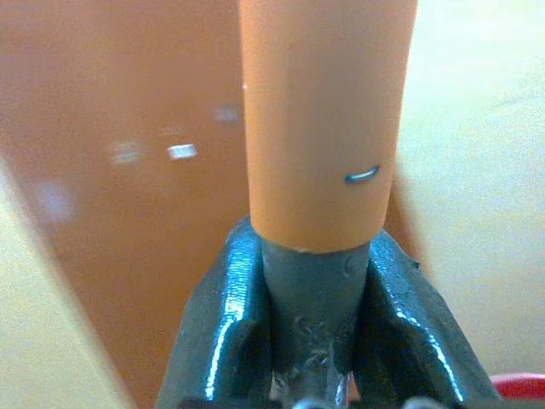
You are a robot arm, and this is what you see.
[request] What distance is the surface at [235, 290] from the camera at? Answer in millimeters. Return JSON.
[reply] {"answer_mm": 63}
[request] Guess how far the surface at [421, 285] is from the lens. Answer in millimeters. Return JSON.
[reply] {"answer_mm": 65}
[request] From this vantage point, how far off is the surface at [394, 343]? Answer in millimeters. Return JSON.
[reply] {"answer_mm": 61}
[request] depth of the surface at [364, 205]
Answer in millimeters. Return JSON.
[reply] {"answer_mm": 57}
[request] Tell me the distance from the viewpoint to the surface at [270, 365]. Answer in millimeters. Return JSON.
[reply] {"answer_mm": 70}
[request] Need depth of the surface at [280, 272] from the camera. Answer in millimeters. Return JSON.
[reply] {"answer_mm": 63}
